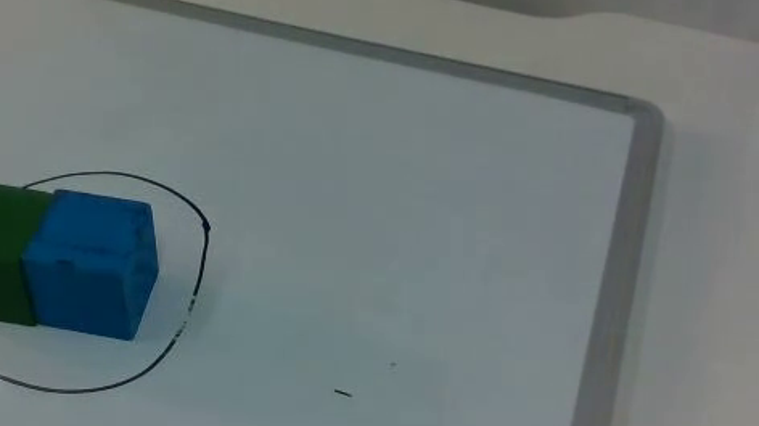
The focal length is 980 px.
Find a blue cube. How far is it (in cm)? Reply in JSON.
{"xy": [92, 253], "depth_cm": 45.9}
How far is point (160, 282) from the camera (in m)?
0.52
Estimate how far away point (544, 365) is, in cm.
48.3
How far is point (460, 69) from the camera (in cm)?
64.1
